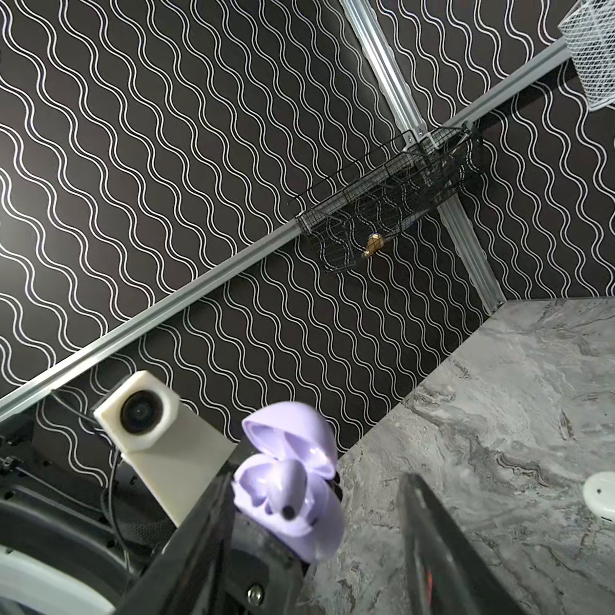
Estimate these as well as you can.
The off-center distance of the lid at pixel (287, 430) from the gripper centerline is 0.9 centimeters left.
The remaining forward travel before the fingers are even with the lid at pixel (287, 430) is 3.1 centimeters.
